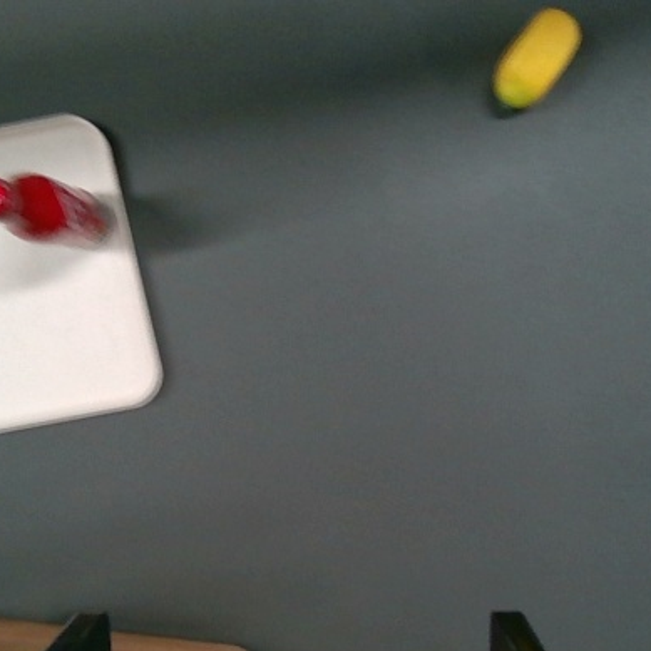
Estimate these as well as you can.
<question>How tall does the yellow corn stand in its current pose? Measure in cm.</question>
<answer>5.5cm</answer>
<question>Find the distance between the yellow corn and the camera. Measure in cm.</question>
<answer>51.4cm</answer>
